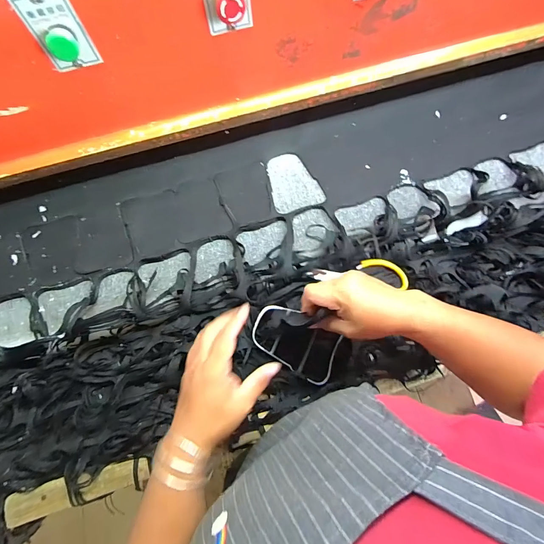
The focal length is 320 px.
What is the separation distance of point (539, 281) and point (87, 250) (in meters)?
0.752

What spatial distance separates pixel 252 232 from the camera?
56.8cm

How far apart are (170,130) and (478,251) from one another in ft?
1.860

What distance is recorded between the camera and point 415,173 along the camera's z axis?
1.931 feet

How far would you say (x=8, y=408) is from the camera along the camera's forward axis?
0.460 meters

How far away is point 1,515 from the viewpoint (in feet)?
1.369

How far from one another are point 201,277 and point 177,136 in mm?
257

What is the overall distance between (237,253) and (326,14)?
37.9 centimetres

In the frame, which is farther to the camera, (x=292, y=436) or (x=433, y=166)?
(x=433, y=166)

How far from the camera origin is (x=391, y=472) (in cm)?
22.0

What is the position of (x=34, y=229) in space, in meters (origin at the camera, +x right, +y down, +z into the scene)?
(-0.427, -0.077, 0.571)

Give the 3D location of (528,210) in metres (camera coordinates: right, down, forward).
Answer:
(0.427, -0.102, 0.528)

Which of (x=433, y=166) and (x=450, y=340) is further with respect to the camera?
(x=433, y=166)

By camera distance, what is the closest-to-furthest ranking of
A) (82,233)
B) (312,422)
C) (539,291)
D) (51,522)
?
(312,422) → (539,291) → (82,233) → (51,522)

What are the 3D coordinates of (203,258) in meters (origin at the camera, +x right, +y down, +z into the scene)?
(-0.121, -0.023, 0.556)

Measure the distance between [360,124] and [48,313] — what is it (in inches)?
26.03

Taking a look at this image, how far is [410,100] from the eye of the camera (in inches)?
25.49

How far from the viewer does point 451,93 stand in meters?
0.639

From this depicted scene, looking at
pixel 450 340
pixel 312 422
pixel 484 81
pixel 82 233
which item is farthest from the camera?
pixel 484 81

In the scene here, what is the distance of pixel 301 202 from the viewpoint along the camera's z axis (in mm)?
585

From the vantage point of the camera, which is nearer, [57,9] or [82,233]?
[57,9]

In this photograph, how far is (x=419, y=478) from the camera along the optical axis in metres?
0.208

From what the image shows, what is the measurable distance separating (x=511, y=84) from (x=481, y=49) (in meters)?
0.107
